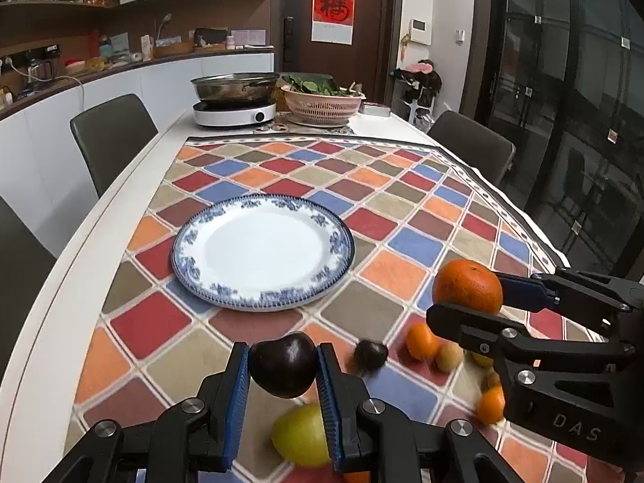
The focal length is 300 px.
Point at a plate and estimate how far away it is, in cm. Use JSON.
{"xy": [257, 252], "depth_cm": 34.6}
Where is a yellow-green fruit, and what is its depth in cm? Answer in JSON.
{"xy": [298, 434], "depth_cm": 16.0}
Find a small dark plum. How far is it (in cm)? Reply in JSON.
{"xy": [284, 365], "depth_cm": 10.3}
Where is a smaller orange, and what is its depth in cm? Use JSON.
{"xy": [489, 410], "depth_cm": 18.1}
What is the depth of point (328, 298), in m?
0.30
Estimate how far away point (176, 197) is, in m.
0.45
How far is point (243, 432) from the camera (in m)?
0.20
